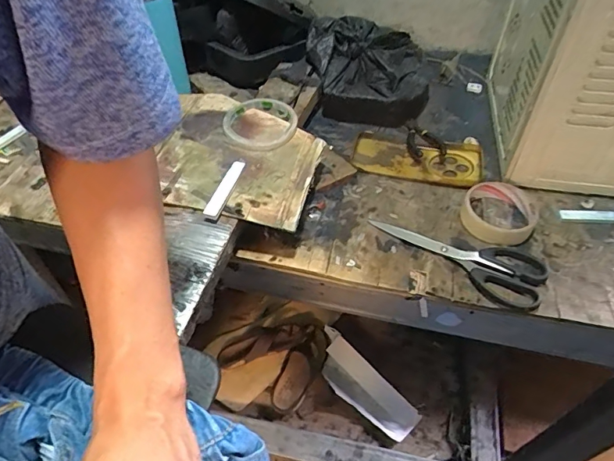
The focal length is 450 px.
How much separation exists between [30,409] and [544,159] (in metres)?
0.577

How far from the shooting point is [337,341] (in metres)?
1.243

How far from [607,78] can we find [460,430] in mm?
978

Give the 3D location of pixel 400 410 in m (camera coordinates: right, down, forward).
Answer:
(0.241, 0.465, 1.155)

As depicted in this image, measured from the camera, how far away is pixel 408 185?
1.869 ft

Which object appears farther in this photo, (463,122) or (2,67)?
(463,122)

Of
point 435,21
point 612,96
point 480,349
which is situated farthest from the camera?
point 480,349

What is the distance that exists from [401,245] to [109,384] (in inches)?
12.98

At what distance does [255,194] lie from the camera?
0.478m

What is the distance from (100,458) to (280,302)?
1.093 meters

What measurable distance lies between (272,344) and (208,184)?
2.783ft

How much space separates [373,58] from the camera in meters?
0.639

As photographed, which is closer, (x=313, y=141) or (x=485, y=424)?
(x=313, y=141)

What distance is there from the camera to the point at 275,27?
616mm

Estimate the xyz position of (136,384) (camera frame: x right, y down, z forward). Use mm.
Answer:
(-111, 100, 290)

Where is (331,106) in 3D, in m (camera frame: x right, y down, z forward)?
(0.035, -0.177, 0.641)

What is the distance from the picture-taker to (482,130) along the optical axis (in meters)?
0.632

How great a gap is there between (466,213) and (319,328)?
82.4 cm

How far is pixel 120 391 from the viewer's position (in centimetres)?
28.5

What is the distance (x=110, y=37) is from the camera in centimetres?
23.5

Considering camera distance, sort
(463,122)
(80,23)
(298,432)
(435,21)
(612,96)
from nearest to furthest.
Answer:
(80,23) → (612,96) → (463,122) → (435,21) → (298,432)

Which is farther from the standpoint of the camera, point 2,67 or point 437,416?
point 437,416

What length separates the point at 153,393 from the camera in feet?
0.969
